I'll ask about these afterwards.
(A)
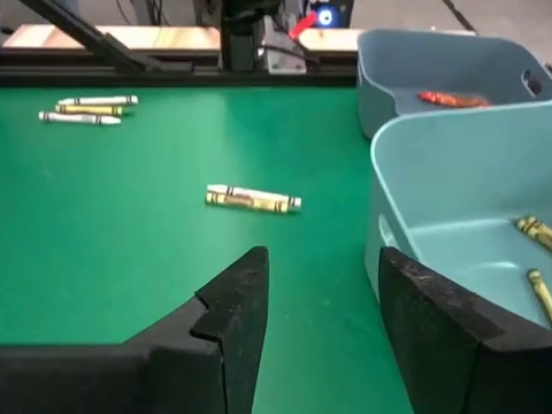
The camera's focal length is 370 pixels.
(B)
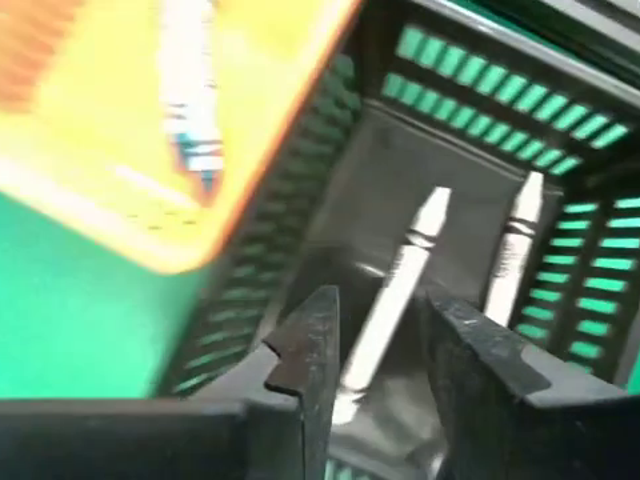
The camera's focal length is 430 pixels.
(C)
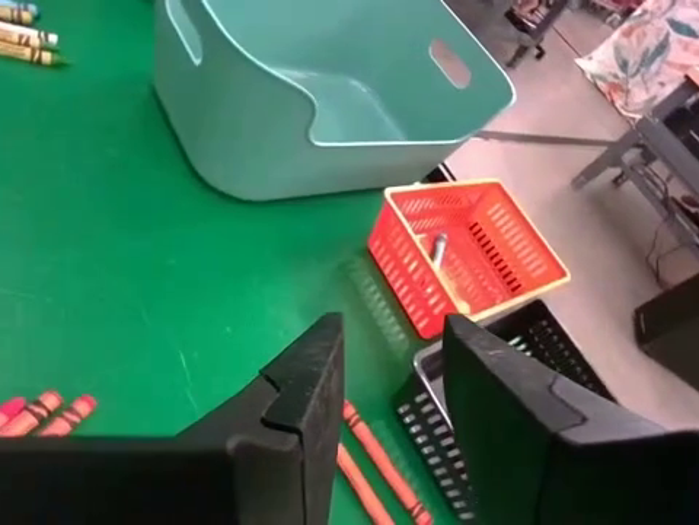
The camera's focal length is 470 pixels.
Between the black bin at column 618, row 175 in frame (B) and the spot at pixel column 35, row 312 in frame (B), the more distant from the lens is the spot at pixel column 35, row 312 in frame (B).
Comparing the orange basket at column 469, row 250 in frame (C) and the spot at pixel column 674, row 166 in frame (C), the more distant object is the spot at pixel column 674, row 166 in frame (C).
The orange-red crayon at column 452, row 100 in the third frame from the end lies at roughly 0.468m from the camera.
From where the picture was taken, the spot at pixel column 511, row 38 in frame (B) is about 0.119m away.
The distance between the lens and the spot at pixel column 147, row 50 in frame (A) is 0.536m.
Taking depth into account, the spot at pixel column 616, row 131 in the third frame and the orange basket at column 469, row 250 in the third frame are 4.014m apart.
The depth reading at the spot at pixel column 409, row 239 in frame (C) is 0.330m.
